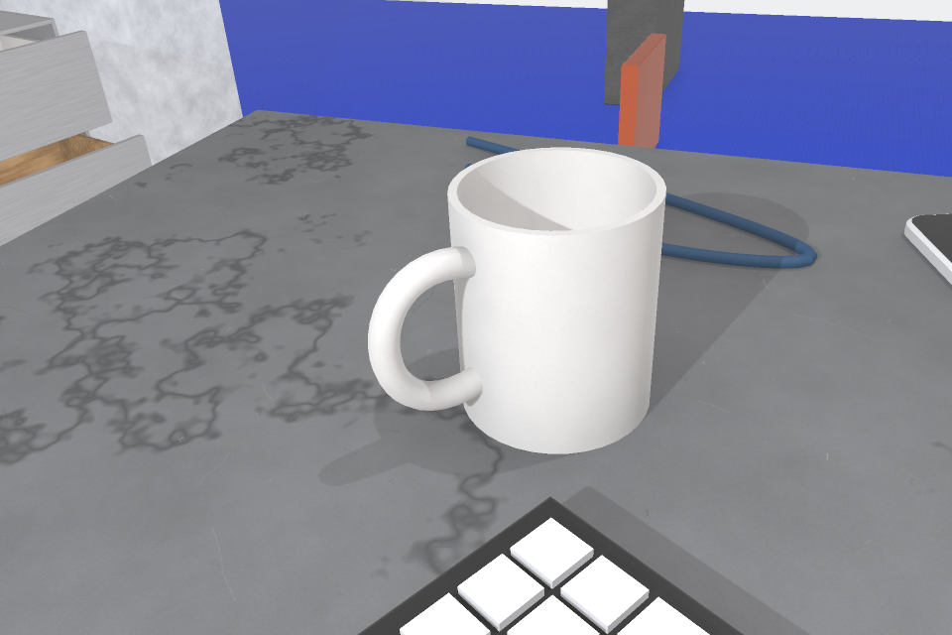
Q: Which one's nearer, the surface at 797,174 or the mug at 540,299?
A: The mug at 540,299.
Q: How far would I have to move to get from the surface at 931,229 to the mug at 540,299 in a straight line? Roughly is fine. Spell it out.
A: Two hundred forty-two millimetres.
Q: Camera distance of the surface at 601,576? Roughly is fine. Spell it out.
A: Two hundred sixteen millimetres.
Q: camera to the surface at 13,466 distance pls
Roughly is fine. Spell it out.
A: Two hundred ninety millimetres.
